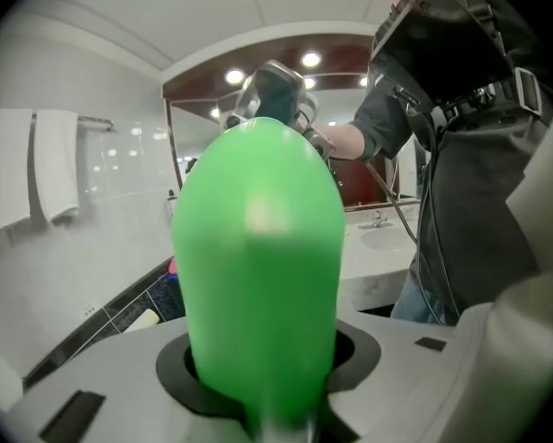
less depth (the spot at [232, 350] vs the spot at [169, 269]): spot at [232, 350]
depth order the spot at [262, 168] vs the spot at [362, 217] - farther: spot at [362, 217]
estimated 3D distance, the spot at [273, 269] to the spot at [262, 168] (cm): 4
